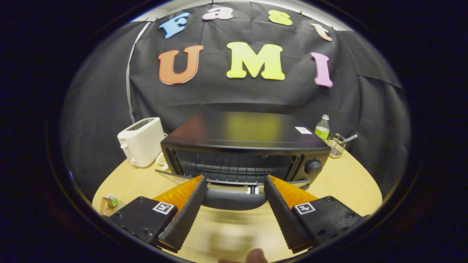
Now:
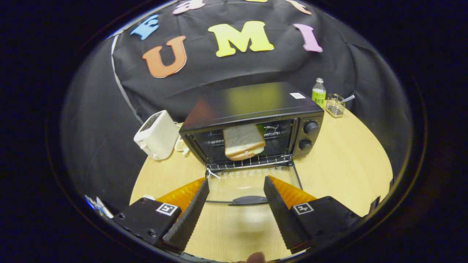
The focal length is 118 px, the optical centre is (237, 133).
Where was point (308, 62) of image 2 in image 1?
[315, 98]
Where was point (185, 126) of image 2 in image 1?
[170, 138]
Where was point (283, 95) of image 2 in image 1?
[286, 129]
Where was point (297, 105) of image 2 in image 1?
[301, 140]
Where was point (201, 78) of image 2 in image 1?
[205, 96]
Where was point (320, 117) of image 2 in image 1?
[325, 156]
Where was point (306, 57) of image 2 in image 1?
[314, 92]
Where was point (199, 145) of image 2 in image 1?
[180, 165]
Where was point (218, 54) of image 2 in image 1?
[228, 74]
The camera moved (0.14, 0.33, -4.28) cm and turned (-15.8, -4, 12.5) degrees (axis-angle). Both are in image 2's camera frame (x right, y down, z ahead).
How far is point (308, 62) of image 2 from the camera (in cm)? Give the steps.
In image 1: (315, 98)
Lens distortion: too large to triangulate
Estimated depth ≈ 52.7 cm
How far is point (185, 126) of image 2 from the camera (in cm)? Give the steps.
In image 1: (170, 138)
Lens distortion: too large to triangulate
Estimated depth ≈ 25.4 cm
